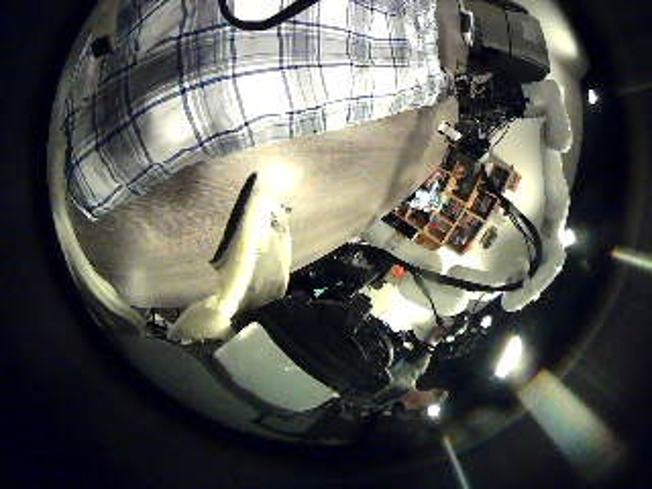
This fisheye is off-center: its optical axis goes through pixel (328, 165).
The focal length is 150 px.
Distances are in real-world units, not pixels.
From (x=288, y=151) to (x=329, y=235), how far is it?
187mm

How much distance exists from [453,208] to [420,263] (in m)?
2.185

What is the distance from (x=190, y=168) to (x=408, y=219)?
2.833 m

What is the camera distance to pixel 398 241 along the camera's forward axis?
42.6 centimetres

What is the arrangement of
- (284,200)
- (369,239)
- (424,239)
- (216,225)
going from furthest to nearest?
1. (424,239)
2. (369,239)
3. (284,200)
4. (216,225)

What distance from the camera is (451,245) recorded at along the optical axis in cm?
180.3

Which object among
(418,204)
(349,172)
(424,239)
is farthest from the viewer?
(424,239)

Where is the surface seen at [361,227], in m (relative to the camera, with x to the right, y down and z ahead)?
(0.078, 0.146, 0.343)

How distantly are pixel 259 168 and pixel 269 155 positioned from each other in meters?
0.015

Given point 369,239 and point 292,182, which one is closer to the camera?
point 292,182

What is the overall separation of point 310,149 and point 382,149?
0.478 feet

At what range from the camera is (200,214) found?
0.112 metres

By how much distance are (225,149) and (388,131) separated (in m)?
0.237

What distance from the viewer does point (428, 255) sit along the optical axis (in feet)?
1.203

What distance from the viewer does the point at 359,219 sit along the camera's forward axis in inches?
12.42

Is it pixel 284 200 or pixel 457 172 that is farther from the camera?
pixel 457 172

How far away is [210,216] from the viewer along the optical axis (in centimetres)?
11.9

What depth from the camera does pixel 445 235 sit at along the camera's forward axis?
2.037 meters

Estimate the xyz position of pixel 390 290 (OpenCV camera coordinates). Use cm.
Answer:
(132.2, 268.4, 256.4)

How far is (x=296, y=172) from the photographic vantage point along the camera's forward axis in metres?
0.164

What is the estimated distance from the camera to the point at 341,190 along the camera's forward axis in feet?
0.755

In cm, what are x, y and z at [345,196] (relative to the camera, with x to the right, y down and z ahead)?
(2.7, 5.1, 24.4)

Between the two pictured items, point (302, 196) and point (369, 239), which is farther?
point (369, 239)
